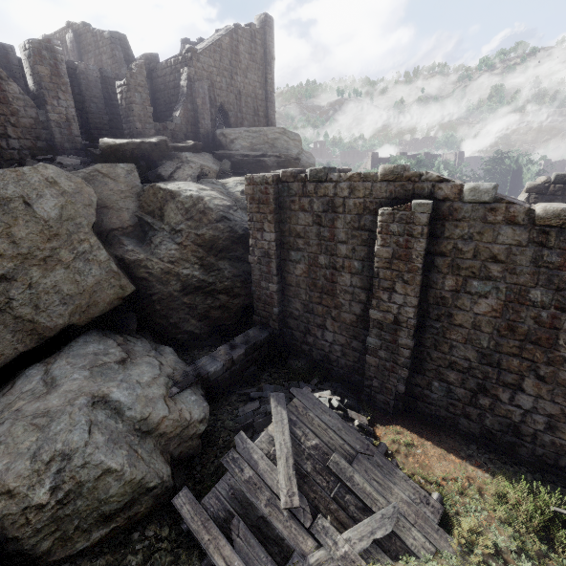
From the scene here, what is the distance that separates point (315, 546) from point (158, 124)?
22470mm

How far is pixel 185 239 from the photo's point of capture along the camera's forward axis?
12776 millimetres

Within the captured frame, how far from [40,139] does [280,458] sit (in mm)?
17821

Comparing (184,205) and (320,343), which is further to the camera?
(184,205)

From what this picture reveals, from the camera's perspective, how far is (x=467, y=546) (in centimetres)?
651

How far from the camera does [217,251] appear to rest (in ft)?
42.9

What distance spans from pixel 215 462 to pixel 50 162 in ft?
49.5

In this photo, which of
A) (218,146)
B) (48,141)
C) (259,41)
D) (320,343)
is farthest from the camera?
(259,41)

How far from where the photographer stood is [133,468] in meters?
6.78

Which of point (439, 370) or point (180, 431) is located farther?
point (439, 370)

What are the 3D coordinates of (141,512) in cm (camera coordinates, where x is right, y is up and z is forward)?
(-305, -493, 669)

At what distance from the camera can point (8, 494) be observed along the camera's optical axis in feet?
19.4

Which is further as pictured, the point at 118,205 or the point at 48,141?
the point at 48,141

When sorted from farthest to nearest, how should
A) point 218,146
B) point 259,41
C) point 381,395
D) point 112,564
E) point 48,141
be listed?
point 259,41
point 218,146
point 48,141
point 381,395
point 112,564

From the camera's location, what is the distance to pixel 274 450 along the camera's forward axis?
7.33 meters

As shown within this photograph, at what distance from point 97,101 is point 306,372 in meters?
22.8

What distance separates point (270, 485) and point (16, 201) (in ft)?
39.9

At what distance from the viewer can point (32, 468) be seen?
6.13 m

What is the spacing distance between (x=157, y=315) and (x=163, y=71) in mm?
20371

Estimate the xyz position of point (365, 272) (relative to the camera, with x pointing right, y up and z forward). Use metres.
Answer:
(2.60, 0.33, 9.65)

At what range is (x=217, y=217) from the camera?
42.1 feet

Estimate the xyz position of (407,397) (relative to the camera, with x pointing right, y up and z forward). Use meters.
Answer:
(4.05, -3.69, 10.09)

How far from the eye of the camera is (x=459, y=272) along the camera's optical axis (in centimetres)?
807
